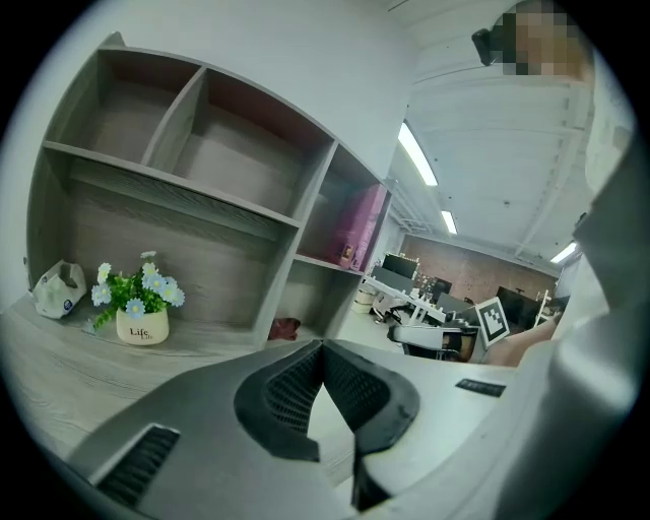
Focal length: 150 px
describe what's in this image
A fisheye view over a gripper shows a grey wood-grain shelf unit with a potted flower arrangement, a crumpled white item and a pink upright object, with an office of desks and monitors in the background.
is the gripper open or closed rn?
It looks closed or nearly so, with the black finger tips meeting at the far end.
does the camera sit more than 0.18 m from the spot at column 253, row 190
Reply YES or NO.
YES
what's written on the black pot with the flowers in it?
The flower pot is actually cream-colored, and it reads "Life".
